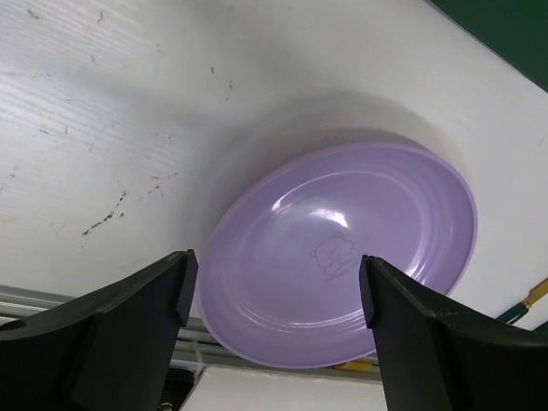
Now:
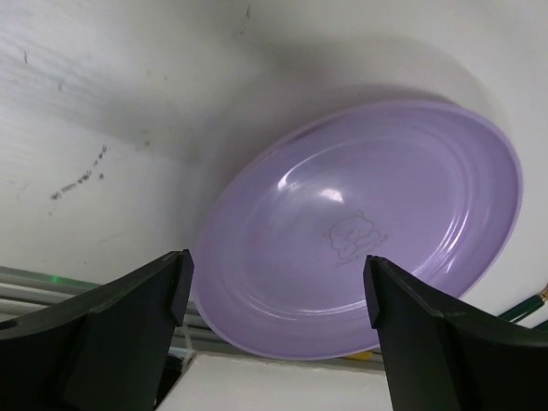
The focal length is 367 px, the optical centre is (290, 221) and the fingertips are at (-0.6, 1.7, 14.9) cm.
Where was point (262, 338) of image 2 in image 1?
[263, 349]
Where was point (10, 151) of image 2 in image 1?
[52, 198]
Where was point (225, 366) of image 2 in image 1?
[233, 378]
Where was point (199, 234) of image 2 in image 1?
[203, 252]
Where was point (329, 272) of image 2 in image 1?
[318, 287]
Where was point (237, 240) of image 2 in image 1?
[236, 259]
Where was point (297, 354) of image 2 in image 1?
[294, 363]
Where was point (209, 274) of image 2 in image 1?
[213, 289]
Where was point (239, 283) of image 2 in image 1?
[239, 298]
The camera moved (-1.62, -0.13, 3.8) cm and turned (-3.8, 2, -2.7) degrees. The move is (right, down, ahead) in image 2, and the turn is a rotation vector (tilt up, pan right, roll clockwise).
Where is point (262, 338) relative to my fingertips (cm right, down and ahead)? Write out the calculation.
In image 1: (263, 349)
Lens distortion: small
With the camera's turn undone = (263, 349) rotated by (3.8, -2, 2.7) degrees = (245, 321)
Parallax in x = 245 - 262 = -17 px
Pixels from centre = 245 - 290 = -45 px
Depth = (focal length · move right - pixels from centre · move ahead) / parallax = (367 · (-1.62) - (-45) · 3.8) / (-17) = (-594.54 - (-171)) / (-17) = -423.54 / (-17) = 24.9 cm
Right of the camera = (x - centre x) · depth / focal length = (262 - 290) · 24.9 / 367 = -1.9 cm
Down from the camera = (y - centre y) · depth / focal length = (338 - 221) · 24.9 / 367 = 7.9 cm
Offset = (right, down, depth) - fingertips = (-1.9, 7.9, 24.9) - (-0.6, 1.7, 14.9) = (-1.3, 6.2, 10.0) cm
Between the fingers? no
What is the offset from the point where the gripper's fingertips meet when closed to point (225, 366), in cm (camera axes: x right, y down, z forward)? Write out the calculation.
In image 1: (233, 378)
Lens distortion: small
With the camera's turn undone = (233, 378) rotated by (3.8, -2, 2.7) degrees = (215, 348)
Parallax in y = 348 - 366 = -18 px
Pixels from centre = 348 - 221 = 127 px
Depth = (focal length · move down - pixels from centre · move ahead) / parallax = (367 · (-0.13) - 127 · 3.8) / (-18) = (-47.71 - 482.6) / (-18) = -530.31 / (-18) = 29.5 cm
Right of the camera = (x - centre x) · depth / focal length = (225 - 290) · 29.5 / 367 = -5.2 cm
Down from the camera = (y - centre y) · depth / focal length = (366 - 221) · 29.5 / 367 = 11.7 cm
Offset = (right, down, depth) - fingertips = (-5.2, 11.7, 29.5) - (-0.6, 1.7, 14.9) = (-4.6, 10.0, 14.6) cm
Between the fingers? no
